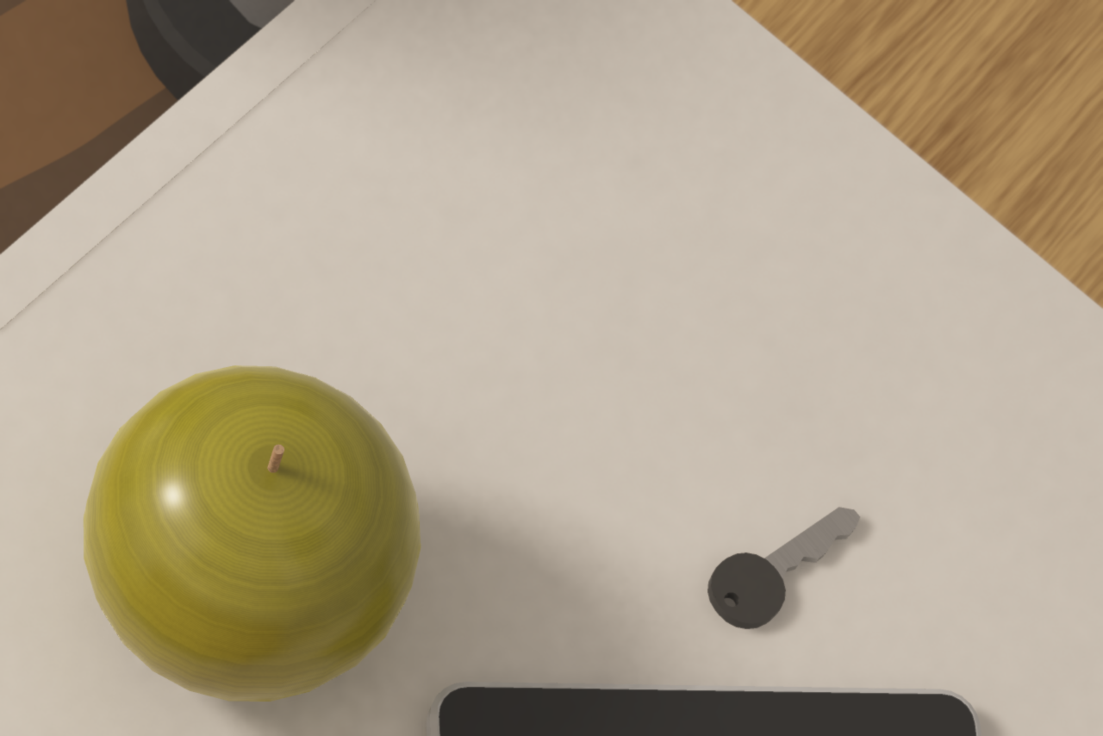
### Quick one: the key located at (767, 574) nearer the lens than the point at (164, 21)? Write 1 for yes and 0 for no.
1

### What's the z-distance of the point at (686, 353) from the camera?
about 0.937 m

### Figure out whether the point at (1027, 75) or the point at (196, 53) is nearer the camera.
the point at (196, 53)

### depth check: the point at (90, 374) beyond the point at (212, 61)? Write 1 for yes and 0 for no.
0

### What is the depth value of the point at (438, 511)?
about 0.901 m

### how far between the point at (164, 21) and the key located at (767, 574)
about 0.449 m

